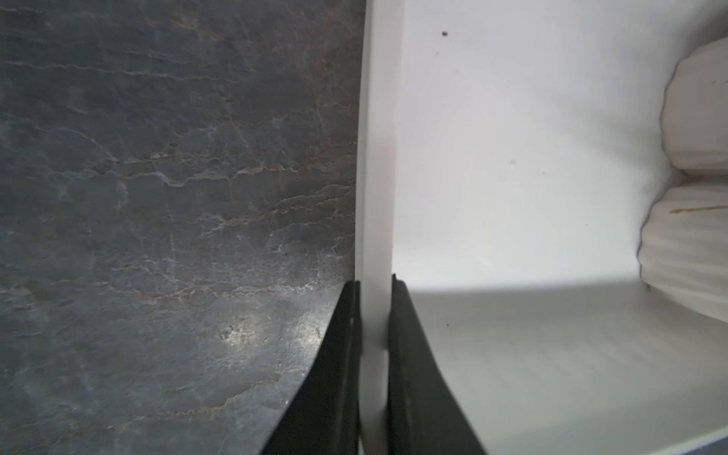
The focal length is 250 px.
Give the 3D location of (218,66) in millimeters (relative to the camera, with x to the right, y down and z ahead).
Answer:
(-76, -75, 133)

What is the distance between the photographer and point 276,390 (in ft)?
0.450

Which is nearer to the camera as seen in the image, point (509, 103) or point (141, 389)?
point (141, 389)

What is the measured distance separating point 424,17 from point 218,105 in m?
0.115

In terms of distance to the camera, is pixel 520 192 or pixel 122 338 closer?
pixel 122 338

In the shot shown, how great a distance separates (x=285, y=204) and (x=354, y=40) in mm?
98

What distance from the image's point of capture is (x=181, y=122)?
0.128 meters

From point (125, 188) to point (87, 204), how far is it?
1.6 cm

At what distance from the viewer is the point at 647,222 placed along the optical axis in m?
0.186

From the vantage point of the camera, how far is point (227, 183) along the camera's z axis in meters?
0.133

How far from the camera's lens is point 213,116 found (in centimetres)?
13.2

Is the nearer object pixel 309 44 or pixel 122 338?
pixel 122 338

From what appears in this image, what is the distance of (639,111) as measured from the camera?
6.85 inches

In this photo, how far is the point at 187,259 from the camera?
128 millimetres

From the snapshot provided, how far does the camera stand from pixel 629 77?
0.168m

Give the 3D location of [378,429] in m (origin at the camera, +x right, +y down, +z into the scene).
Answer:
(0.004, 0.054, 0.070)

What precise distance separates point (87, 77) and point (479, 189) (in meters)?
0.206

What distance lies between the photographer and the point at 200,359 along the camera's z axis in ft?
0.422

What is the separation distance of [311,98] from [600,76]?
0.183 meters

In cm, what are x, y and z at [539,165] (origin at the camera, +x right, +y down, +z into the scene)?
(11.0, -3.2, 15.9)

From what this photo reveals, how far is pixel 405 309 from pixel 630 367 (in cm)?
18.3
